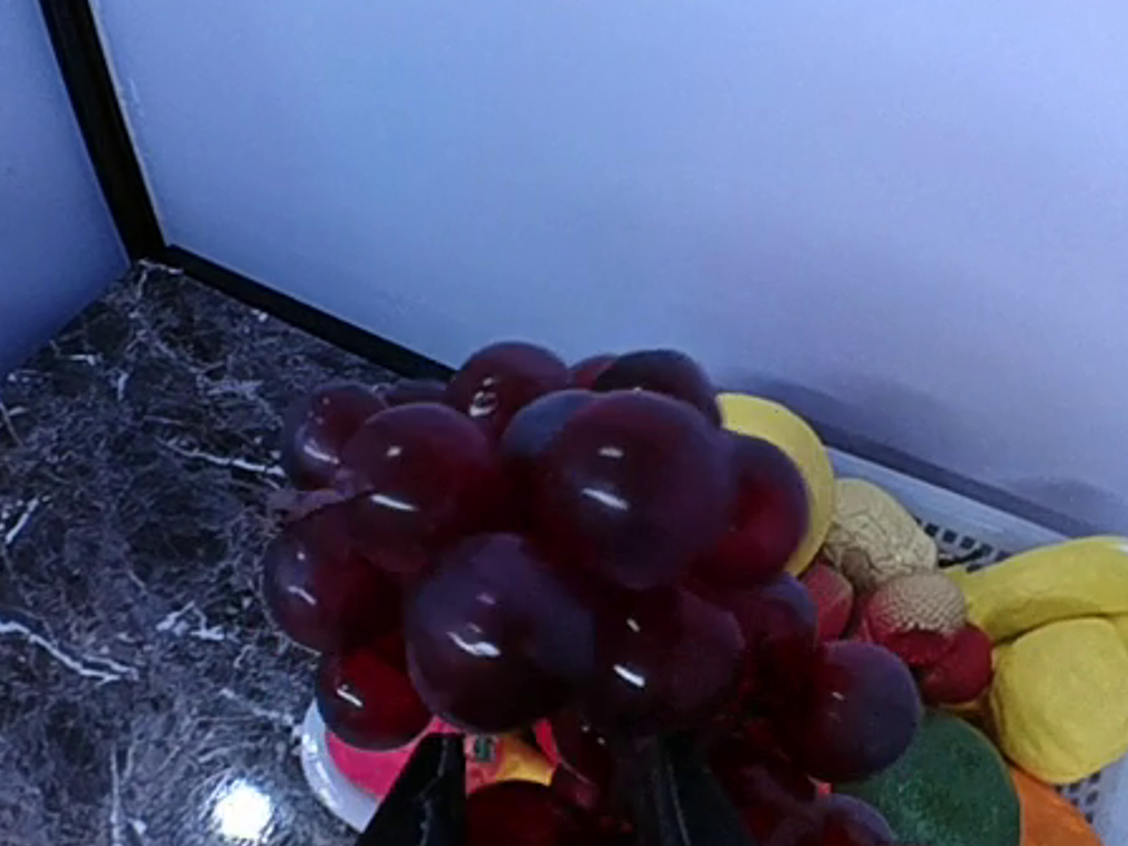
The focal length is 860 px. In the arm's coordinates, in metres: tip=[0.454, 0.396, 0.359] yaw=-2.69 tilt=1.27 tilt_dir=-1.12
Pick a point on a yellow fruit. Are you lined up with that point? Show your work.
Yellow fruit: pixel (1071, 701)
Where the gripper would land if lowered straight down: (556, 768)
Offset right in the image ≈ 0.206 m
Offset up in the image ≈ 0.071 m
Image right, in the arm's axes = (cos(yaw), sin(yaw)) = (cos(-2.69), sin(-2.69)) = (-0.900, -0.436)
Image up, in the arm's axes = (-sin(yaw), cos(yaw)) = (0.436, -0.900)
Move = offset right × image right + offset up × image up = 0.206 × (-0.900, -0.436) + 0.071 × (0.436, -0.900) = (-0.154, -0.154) m
Goal = tip + move = (0.454, 0.396) + (-0.154, -0.154) = (0.300, 0.242) m
Distance to move = √((-0.154)² + (-0.154)²) = 0.218 m
Lined up (within 0.02 m)? 0.218 ≥ 0.02, so no
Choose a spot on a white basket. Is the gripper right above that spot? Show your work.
White basket: pixel (970, 530)
Where the gripper would land if lowered straight down: (556, 768)
Offset right in the image ≈ 0.212 m
Offset up in the image ≈ 0.190 m
Image right, in the arm's axes = (cos(yaw), sin(yaw)) = (cos(-2.69), sin(-2.69)) = (-0.900, -0.436)
Image up, in the arm's axes = (-sin(yaw), cos(yaw)) = (0.436, -0.900)
Move = offset right × image right + offset up × image up = 0.212 × (-0.900, -0.436) + 0.190 × (0.436, -0.900) = (-0.108, -0.263) m
Goal = tip + move = (0.454, 0.396) + (-0.108, -0.263) = (0.346, 0.133) m
Distance to move = √((-0.108)² + (-0.263)²) = 0.284 m
Lined up (within 0.02 m)? 0.284 ≥ 0.02, so no
